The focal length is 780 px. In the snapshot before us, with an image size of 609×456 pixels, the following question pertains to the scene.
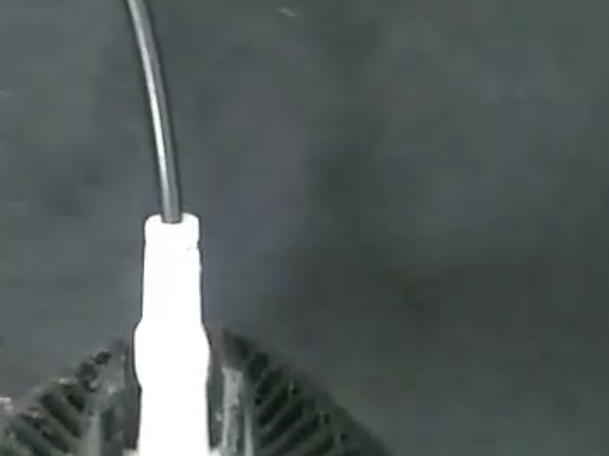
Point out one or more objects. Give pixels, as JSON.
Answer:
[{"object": "black cable", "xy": [144, 45]}, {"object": "slim white plug", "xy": [167, 285]}]

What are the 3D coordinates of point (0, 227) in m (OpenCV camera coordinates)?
(-0.062, 0.000, 0.155)

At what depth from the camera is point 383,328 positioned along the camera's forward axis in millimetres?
171

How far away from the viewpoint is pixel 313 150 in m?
0.159

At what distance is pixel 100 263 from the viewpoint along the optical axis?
159mm

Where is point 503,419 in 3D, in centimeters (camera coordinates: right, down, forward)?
(4.4, 4.3, 18.0)

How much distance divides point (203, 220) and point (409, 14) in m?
0.057

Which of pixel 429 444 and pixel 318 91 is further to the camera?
pixel 429 444

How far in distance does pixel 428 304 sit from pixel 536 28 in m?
0.059

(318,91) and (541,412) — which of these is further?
(541,412)

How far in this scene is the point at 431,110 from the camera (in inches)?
6.28

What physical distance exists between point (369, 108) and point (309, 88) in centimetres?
1.3

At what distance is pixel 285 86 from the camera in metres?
0.155

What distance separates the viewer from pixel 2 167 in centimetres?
15.2

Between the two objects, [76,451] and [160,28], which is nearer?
[76,451]

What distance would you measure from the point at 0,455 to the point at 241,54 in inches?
3.47

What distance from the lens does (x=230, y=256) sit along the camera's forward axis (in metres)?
0.162

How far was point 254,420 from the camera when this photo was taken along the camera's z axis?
0.359 ft
